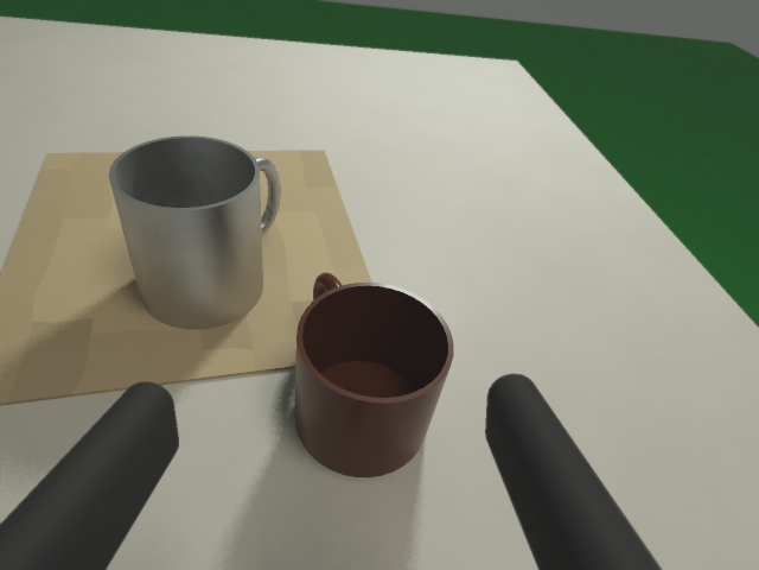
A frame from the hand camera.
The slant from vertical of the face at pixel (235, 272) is 0°.
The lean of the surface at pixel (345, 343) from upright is 0°.
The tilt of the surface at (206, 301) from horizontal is 90°.
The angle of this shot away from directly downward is 48°.
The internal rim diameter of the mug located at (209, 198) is 0.084m.
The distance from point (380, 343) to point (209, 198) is 0.173m.
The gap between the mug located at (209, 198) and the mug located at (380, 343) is 0.048m.
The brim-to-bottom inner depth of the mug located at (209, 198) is 0.098m.
